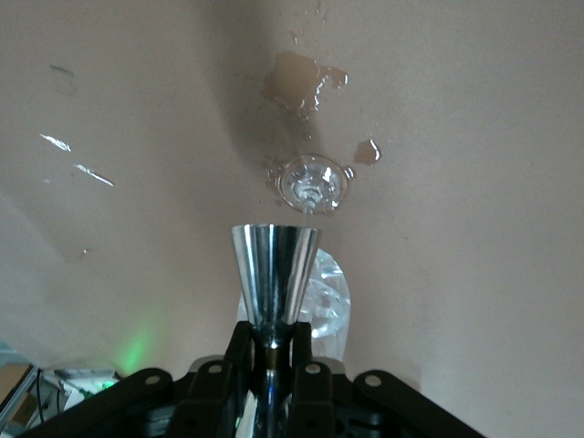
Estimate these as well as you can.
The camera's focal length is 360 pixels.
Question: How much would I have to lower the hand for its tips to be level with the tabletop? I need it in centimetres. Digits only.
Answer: 20.7

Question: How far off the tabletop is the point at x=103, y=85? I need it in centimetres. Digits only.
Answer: 0.0

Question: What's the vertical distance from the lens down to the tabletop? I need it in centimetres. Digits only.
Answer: 28.7

